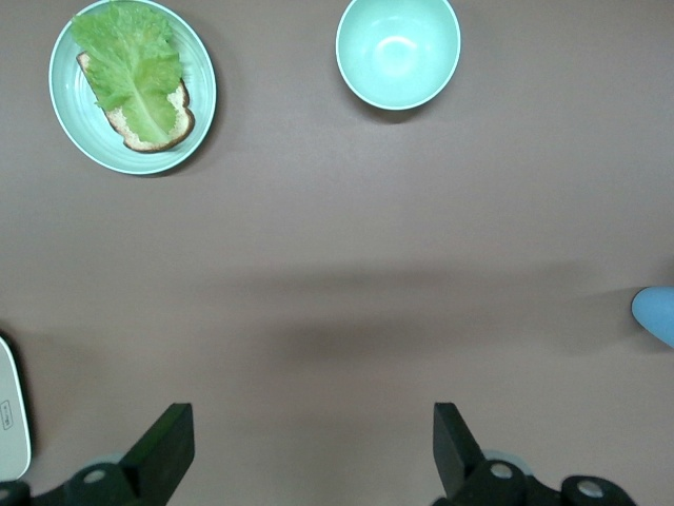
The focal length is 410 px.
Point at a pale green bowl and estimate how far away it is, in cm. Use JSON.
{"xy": [398, 46], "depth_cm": 47.8}
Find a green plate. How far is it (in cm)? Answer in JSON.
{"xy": [82, 120], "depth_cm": 49.8}
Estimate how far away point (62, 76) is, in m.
0.489
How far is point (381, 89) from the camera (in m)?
0.481
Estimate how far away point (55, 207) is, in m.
0.531
